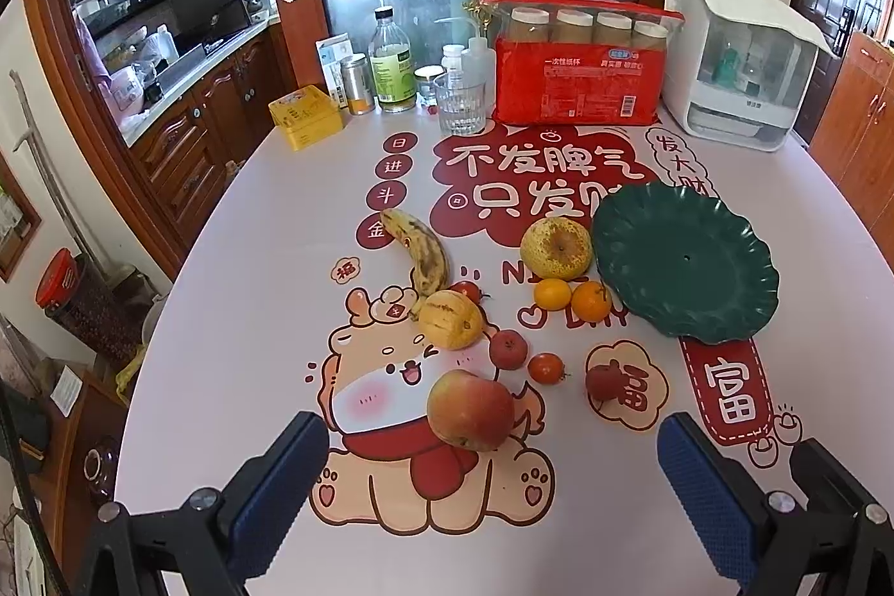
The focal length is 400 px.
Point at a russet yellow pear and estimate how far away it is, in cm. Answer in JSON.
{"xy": [557, 247], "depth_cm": 37.3}
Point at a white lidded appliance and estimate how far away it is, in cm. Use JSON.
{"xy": [742, 68], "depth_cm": 47.1}
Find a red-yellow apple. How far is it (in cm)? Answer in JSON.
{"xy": [470, 409], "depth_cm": 27.4}
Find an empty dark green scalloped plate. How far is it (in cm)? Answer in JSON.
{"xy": [684, 260], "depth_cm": 41.4}
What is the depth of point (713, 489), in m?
0.076
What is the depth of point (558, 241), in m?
0.374
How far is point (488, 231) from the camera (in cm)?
45.4
